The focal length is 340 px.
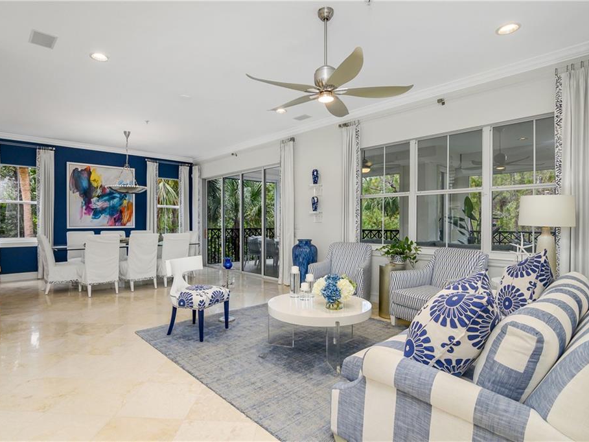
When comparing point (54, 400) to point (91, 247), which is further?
point (91, 247)

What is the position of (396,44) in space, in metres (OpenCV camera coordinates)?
(0.93, -1.63, 3.21)

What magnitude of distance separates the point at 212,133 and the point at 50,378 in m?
4.78

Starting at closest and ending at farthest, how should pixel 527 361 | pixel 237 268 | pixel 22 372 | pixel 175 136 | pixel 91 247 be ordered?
pixel 527 361
pixel 22 372
pixel 91 247
pixel 175 136
pixel 237 268

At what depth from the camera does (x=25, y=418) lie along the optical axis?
207 cm

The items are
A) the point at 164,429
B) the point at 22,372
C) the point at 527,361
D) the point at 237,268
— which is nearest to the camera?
the point at 527,361

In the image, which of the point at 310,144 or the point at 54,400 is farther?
the point at 310,144

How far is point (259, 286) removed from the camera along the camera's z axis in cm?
623

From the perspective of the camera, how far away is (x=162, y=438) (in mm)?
1912

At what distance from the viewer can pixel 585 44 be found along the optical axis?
10.6ft

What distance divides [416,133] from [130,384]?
4322mm

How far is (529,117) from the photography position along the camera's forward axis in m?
3.80

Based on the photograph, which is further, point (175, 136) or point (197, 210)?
point (197, 210)

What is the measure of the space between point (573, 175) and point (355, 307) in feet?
8.05

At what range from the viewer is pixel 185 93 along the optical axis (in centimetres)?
437

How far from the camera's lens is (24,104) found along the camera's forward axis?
4.68 meters

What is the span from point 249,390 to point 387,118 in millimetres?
4023

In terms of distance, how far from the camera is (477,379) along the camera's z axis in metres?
1.38

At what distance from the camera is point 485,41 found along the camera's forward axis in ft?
10.4

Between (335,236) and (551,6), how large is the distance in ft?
12.1

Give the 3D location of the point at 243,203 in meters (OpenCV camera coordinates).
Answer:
(-1.15, -0.38, 7.65)

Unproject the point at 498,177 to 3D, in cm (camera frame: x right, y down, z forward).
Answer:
(237, -51, 410)

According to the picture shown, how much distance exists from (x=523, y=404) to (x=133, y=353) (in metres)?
2.97
